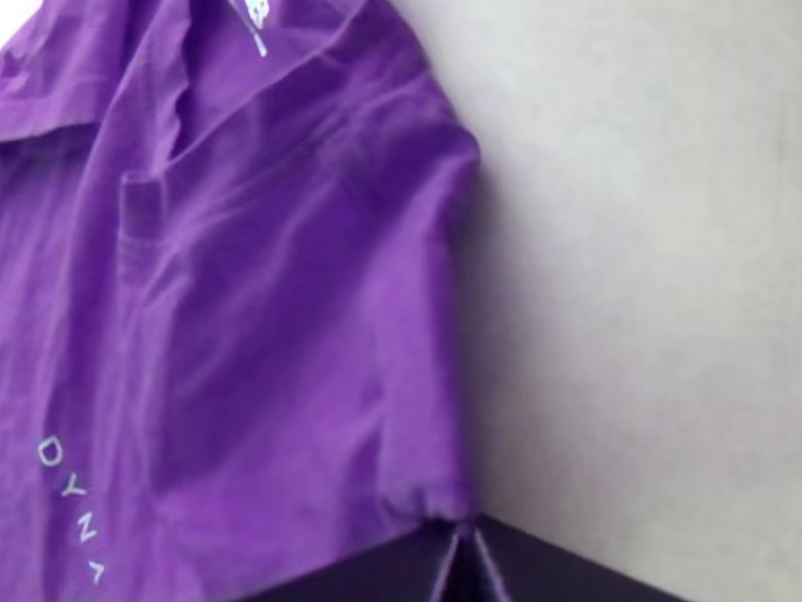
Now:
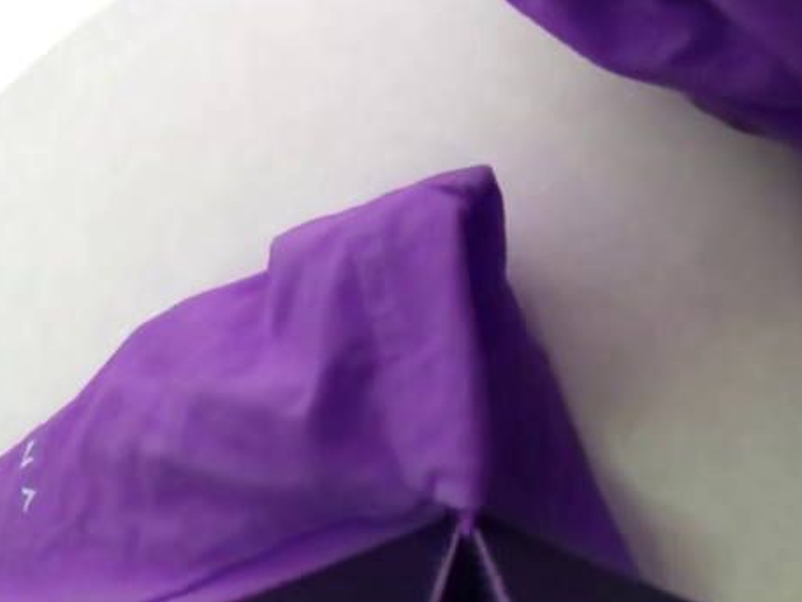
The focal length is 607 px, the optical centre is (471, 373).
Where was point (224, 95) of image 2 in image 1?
out of view
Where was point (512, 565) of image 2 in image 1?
on the gripper
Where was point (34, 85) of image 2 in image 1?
out of view
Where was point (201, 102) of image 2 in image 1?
out of view
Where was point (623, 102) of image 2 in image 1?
out of view
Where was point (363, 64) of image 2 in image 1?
out of view
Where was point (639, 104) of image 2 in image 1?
out of view
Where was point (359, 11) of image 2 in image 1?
out of view
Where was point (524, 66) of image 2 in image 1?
out of view
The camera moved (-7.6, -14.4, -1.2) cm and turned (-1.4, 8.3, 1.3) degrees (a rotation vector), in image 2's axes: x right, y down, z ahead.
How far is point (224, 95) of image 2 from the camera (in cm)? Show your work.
In image 1: out of view, so can't triangulate
Depth ~ 19.2 cm
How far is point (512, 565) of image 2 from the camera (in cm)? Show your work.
In image 1: it moves with the camera, so can't triangulate
Depth ~ 7.4 cm
